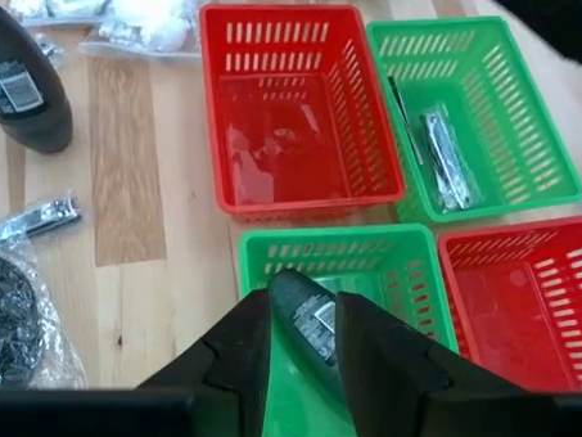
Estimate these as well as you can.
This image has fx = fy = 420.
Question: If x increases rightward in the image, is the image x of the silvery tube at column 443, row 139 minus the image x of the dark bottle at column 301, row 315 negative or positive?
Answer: positive

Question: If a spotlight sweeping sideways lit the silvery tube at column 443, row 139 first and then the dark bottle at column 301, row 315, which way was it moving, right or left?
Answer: left

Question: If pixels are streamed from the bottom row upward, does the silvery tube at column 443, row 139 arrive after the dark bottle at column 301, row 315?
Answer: yes

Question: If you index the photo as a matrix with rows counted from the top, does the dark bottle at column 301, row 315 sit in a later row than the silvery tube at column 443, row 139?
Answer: yes

